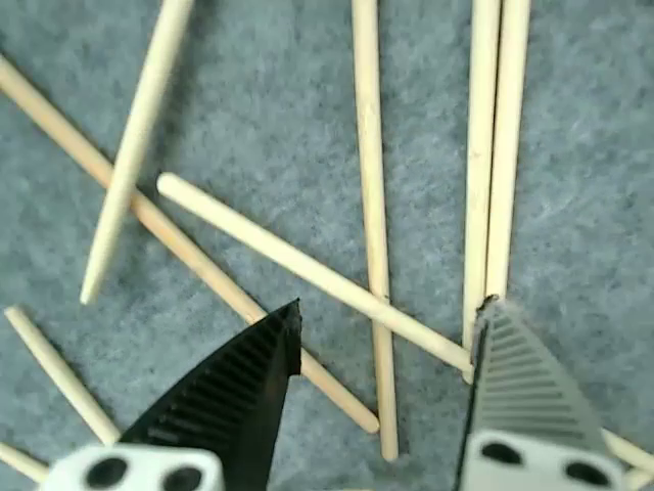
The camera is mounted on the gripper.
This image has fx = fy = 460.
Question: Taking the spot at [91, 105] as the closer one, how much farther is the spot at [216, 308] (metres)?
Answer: 0.02 m

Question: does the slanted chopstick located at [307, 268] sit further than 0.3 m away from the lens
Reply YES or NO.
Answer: NO

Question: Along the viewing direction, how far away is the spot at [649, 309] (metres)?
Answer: 0.13 m

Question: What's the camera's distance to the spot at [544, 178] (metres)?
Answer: 0.12 m

